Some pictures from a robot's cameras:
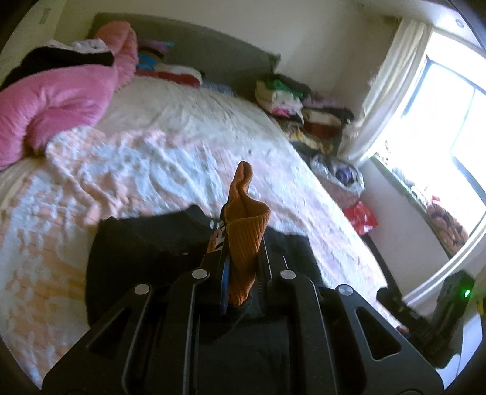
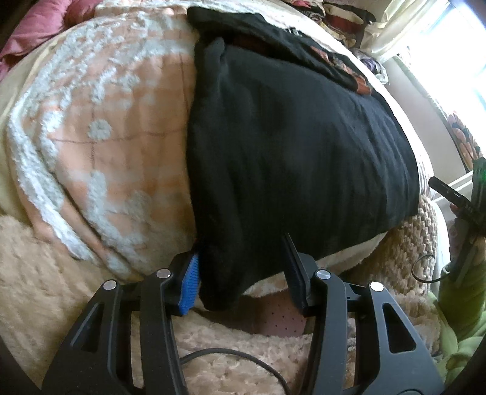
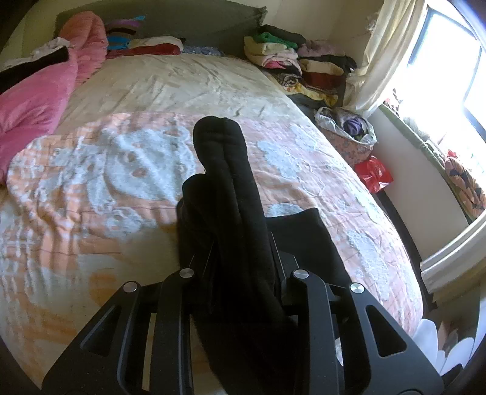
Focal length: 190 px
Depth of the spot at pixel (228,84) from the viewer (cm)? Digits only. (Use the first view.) 167.9
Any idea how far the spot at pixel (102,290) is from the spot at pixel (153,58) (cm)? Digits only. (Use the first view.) 172.4
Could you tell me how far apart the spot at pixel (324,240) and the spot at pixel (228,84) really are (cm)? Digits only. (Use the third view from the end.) 177.1
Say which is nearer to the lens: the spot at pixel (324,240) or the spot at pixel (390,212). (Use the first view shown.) spot at pixel (324,240)
